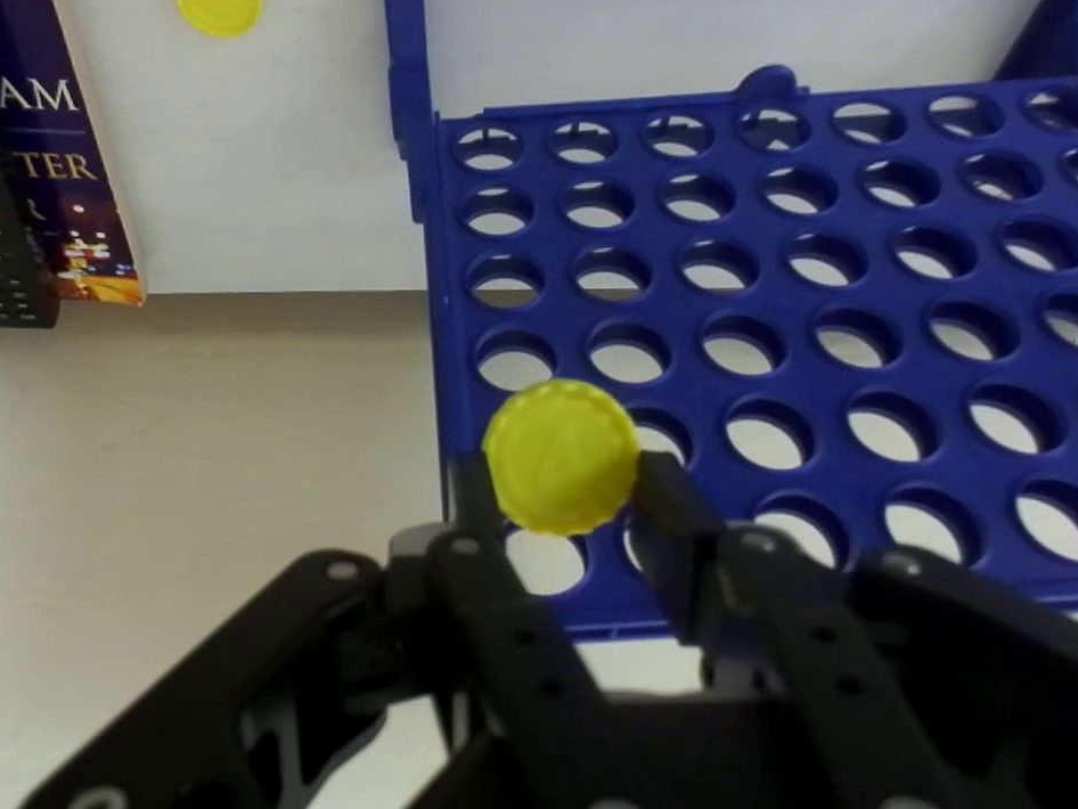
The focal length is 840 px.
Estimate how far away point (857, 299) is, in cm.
26.3
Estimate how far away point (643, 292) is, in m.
0.273
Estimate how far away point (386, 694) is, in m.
0.121
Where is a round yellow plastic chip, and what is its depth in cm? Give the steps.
Position in the image: (561, 446)
Endpoints: (543, 382), (585, 532)
Span in pixels = √((585 − 543)² + (532 − 382)²) = 156 px
Real span ≈ 3.2 cm
Distance = focal length × real span / span in pixels = 840 × 3.2 / 156 = 17.2 cm
